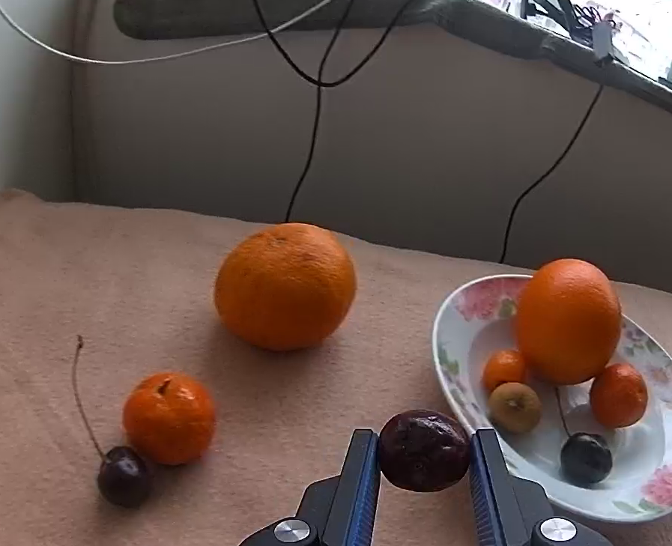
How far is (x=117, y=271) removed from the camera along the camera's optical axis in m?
0.27

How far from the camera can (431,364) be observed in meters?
0.25

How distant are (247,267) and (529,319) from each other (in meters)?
0.15

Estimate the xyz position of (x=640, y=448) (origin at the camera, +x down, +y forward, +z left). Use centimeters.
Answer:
(9.8, 20.6, -17.1)

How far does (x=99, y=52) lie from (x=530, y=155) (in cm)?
46.1

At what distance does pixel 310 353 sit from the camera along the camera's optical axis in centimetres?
24.4

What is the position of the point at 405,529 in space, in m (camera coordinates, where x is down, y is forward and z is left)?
(0.106, 0.169, -0.026)

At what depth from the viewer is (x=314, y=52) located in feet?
1.29

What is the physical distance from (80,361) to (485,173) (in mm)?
402

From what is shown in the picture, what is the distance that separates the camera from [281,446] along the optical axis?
0.643ft

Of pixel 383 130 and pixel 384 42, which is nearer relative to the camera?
pixel 384 42

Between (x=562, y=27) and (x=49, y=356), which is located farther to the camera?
(x=562, y=27)

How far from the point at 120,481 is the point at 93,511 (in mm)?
23

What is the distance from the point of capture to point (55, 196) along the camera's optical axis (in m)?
0.43

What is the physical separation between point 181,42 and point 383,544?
0.43 meters

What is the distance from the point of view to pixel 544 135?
1.403 ft

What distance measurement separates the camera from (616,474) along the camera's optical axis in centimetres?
19.1

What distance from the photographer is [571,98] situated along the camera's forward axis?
406 millimetres

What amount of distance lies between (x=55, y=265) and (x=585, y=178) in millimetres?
507

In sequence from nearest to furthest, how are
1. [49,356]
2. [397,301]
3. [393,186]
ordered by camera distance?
[49,356]
[397,301]
[393,186]

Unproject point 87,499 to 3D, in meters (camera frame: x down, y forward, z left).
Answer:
(0.088, 0.156, 0.109)

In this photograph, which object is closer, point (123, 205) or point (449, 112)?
point (449, 112)

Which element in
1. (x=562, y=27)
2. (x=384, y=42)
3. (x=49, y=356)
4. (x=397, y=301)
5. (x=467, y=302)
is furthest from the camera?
(x=562, y=27)
